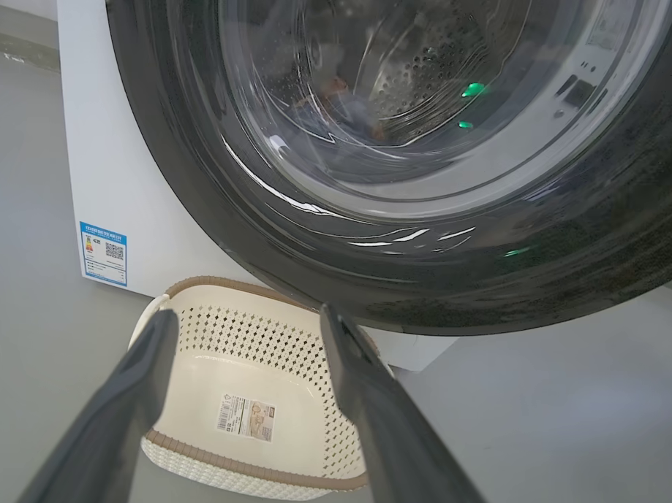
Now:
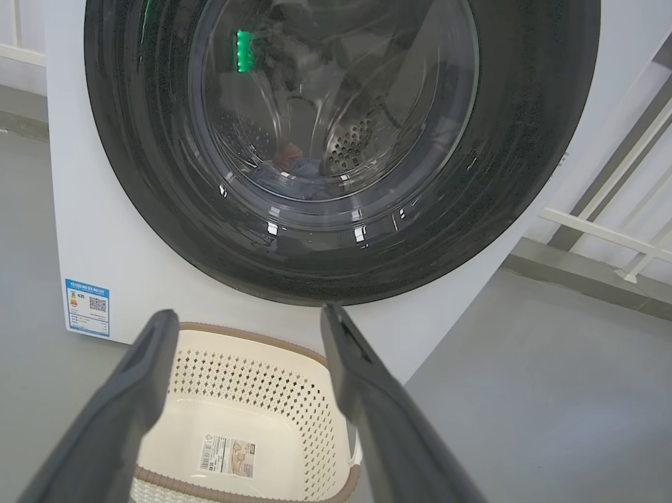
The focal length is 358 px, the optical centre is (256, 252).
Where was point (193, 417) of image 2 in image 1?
[211, 375]
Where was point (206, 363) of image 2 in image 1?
[228, 321]
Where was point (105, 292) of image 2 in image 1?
[122, 238]
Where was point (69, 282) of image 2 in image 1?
[84, 225]
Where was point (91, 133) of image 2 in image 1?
[106, 52]
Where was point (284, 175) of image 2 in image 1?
[324, 114]
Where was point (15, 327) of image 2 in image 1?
[30, 270]
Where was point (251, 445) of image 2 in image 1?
[271, 408]
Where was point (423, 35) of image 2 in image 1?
out of view
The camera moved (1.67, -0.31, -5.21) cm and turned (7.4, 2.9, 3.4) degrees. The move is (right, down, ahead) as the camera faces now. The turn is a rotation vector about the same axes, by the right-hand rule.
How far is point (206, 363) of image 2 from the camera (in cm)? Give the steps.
Same point in image 1: (228, 321)
Lens distortion: small
Without the rotation = (228, 321) rotated by (-7.4, -2.9, -3.4) degrees = (214, 373)
Shift in y = 373 − 363 = 10 px
Pixels from centre = 373 − 252 = 121 px
Depth = (focal length × move down − pixels from centre × move ahead) ÷ shift = (358 × (-0.31) − 121 × (-5.21)) ÷ 10 = (-110.98 − (-630.41)) ÷ 10 = 519.43 ÷ 10 = 51.9 cm
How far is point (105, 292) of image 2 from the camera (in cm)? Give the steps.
Same point in image 1: (122, 238)
Lens distortion: small
Without the rotation = (122, 238) rotated by (-7.4, -2.9, -3.4) degrees = (101, 293)
Shift in x = 101 − 105 = -4 px, too small to triangulate
Depth by eye ≈ 51.5 cm
